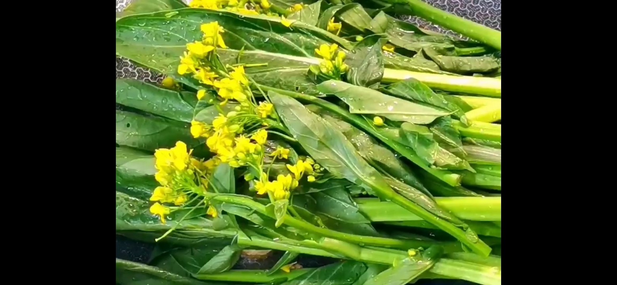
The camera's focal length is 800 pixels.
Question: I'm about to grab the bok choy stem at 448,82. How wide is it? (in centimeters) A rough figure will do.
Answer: 1 cm

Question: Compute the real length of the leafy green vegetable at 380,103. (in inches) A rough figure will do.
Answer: 3 in

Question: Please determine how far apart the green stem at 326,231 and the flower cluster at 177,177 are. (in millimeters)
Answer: 98 mm

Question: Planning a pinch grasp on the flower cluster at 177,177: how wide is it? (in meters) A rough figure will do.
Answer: 0.03 m

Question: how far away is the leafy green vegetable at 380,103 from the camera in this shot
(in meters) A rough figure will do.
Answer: 0.51 m

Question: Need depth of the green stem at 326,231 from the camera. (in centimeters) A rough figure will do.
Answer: 50 cm

